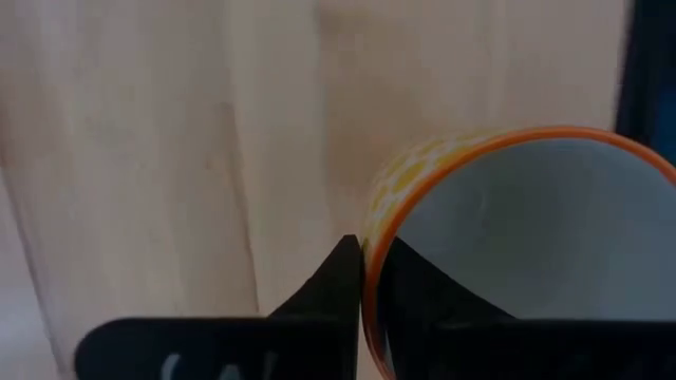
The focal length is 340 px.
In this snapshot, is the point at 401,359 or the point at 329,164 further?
the point at 329,164

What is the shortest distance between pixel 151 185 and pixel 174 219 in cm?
2.3

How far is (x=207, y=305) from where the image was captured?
0.208 m

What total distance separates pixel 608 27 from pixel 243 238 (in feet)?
0.711

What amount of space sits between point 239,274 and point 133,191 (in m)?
0.076

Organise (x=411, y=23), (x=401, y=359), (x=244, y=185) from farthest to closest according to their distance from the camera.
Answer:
1. (x=244, y=185)
2. (x=411, y=23)
3. (x=401, y=359)

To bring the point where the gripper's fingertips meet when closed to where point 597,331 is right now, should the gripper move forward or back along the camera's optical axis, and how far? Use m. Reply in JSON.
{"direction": "back", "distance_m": 0.075}

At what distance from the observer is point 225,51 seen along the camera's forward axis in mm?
173

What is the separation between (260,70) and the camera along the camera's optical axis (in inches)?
6.87

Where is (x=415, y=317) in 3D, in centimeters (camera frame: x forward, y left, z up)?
(6.5, -1.4, -2.4)

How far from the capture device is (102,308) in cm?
21.1

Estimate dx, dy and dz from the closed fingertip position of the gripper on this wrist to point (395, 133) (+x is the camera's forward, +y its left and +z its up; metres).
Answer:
(0.071, -0.019, 0.051)

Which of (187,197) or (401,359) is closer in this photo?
(401,359)

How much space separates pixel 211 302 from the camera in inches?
8.17

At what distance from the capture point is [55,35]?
17.3cm

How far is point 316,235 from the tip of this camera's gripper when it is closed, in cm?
8.9

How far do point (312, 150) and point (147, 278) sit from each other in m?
0.127

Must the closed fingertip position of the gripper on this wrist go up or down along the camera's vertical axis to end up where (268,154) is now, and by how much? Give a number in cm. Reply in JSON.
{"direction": "up", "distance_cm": 4.0}

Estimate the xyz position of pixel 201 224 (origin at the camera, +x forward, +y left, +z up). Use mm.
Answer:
(196, 80, -18)

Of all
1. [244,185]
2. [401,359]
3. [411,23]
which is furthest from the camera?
[244,185]

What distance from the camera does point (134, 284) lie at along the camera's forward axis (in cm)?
20.6

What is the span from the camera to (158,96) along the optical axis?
0.587 feet

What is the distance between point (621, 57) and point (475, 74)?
7.1 centimetres

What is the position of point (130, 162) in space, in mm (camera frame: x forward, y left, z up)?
(188, 116, 17)

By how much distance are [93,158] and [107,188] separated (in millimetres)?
18

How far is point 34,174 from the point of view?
191 mm

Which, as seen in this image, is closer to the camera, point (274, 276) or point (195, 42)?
point (195, 42)
